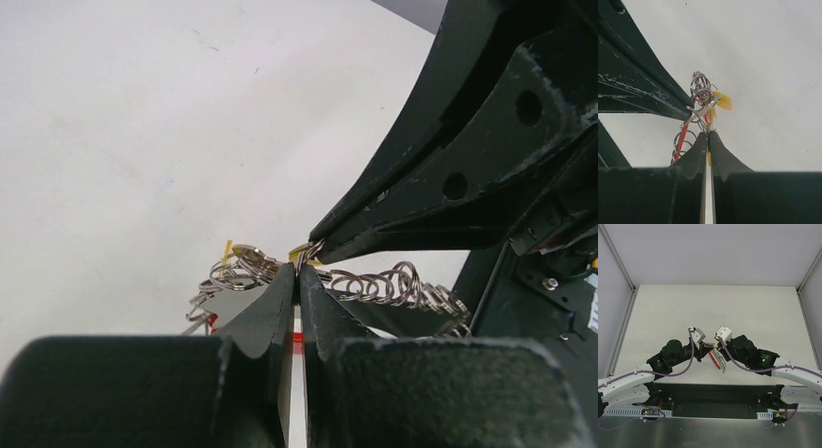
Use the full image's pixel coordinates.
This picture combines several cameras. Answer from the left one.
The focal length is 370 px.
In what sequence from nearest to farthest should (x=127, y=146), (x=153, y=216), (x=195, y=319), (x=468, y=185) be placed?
(x=468, y=185) → (x=195, y=319) → (x=153, y=216) → (x=127, y=146)

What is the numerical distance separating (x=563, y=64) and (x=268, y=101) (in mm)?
422

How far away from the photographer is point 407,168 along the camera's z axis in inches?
5.21

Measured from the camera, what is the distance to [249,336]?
0.078 m

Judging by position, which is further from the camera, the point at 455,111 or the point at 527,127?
the point at 455,111

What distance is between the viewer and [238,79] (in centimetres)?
47.8

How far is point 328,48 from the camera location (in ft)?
1.788

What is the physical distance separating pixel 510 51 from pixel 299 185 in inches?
12.53

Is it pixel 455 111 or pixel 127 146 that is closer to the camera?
pixel 455 111

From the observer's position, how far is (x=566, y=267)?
1.292 feet

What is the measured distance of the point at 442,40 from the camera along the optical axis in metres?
0.109

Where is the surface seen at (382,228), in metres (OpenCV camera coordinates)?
(0.033, 0.000, 0.148)

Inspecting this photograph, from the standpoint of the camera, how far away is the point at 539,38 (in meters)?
0.081

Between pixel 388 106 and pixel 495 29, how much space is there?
434 millimetres

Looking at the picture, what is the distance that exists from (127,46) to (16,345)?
385 millimetres

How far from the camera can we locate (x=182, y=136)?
0.416 m

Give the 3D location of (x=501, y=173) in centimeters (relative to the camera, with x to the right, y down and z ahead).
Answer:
(5.4, -1.5, 9.8)
